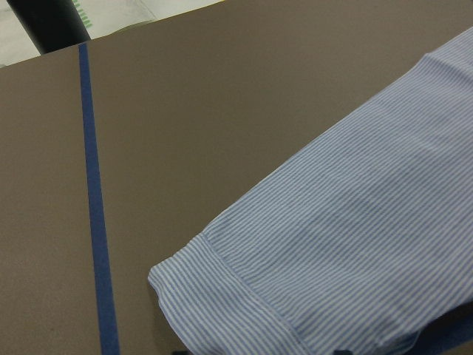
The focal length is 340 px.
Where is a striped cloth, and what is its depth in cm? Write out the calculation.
Pixel: (344, 253)
Edge pixels: (301, 150), (433, 319)
Size in the image = sqrt((433 - 301)**2 + (319 - 150)**2) = 214 px
Actual size ~ 13.2 cm
Distance from the camera = focal length * actual size / size in the image = 340 * 13.2 / 214 = 21.0 cm
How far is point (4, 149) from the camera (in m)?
0.302
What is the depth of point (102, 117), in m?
0.310
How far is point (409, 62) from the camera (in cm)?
29.8
